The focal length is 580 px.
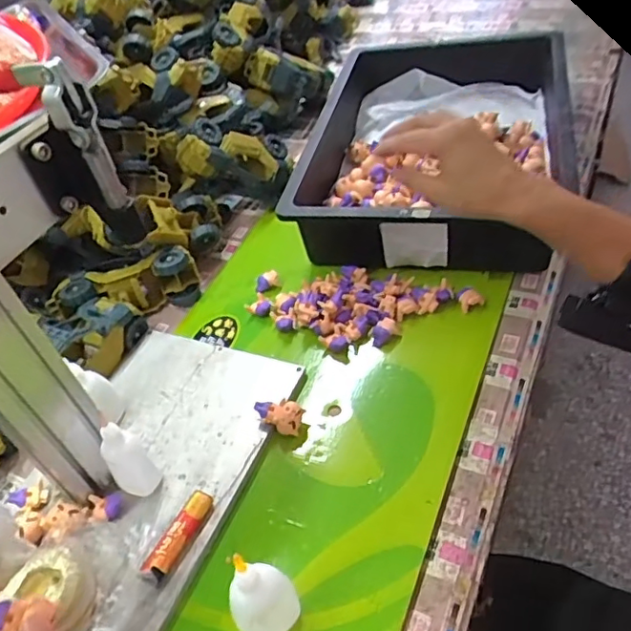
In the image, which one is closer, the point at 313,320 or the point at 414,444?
the point at 414,444

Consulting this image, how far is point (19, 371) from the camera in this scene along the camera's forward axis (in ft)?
1.400

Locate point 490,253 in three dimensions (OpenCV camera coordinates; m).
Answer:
(0.185, -0.066, 0.619)

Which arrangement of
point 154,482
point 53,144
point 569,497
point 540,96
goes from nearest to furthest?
point 53,144 < point 154,482 < point 540,96 < point 569,497

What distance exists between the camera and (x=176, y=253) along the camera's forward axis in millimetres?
685

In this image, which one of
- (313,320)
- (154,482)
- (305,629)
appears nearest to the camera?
(305,629)

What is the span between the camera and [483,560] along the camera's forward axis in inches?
17.70

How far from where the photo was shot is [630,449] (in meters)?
1.158

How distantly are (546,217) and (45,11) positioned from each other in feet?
2.191

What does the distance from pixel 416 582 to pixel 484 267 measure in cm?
34.1

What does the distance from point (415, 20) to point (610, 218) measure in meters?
0.732

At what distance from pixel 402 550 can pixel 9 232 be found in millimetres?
368

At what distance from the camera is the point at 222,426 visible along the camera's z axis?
1.835 feet

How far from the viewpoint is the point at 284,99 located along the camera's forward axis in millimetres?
838

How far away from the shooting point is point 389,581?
0.439 m

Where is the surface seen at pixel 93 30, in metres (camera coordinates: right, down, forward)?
(-0.284, -0.364, 0.740)

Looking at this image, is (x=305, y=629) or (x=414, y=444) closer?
(x=305, y=629)

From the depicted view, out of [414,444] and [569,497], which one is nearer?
[414,444]

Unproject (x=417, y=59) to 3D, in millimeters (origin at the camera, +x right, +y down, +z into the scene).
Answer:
(142, -356, 812)

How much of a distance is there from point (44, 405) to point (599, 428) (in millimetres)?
1101

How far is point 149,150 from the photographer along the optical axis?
75.9cm

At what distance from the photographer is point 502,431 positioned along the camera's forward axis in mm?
517

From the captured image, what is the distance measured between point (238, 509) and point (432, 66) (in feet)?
2.094
